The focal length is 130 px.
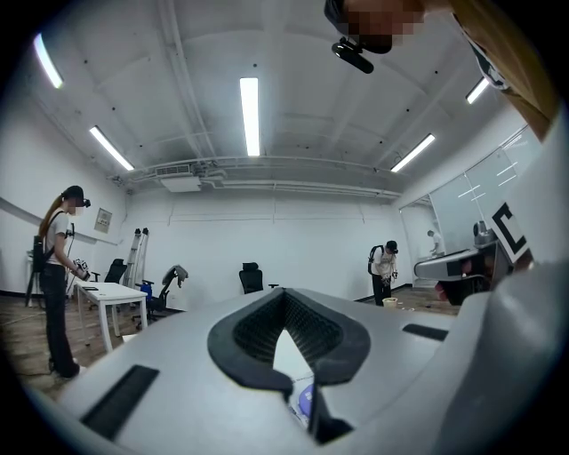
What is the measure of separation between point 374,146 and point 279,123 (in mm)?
2524

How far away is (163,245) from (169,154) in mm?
2079

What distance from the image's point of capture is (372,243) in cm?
323.3

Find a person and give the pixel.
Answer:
(58, 275)

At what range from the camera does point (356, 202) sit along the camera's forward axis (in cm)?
356.0

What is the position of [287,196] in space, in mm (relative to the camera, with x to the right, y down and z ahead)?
(127, -697, 3279)

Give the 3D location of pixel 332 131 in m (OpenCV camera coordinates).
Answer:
(1.086, -2.059, 2.486)

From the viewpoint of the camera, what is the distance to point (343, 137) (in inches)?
103.63

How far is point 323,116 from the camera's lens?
7.113 ft

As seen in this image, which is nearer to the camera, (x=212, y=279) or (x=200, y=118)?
(x=200, y=118)

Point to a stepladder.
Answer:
[138,253]

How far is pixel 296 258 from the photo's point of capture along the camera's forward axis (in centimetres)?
287.3

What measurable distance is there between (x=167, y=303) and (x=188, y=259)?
1.145m

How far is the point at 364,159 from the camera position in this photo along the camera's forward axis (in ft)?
10.870

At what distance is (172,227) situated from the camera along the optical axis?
2639 mm

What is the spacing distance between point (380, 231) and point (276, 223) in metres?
3.025

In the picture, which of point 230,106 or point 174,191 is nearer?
point 230,106

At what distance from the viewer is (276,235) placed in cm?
295.8
